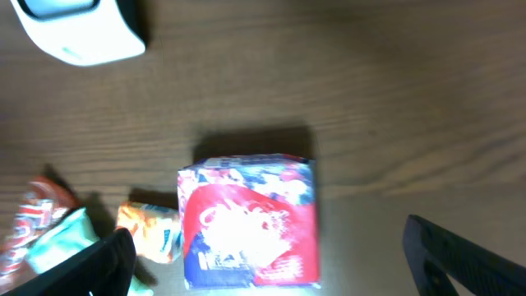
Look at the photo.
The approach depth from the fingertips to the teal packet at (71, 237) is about 14.1 centimeters.
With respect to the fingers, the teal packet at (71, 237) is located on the left.
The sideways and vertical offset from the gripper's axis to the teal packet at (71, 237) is 20.0 centimeters left and 13.1 centimeters down.
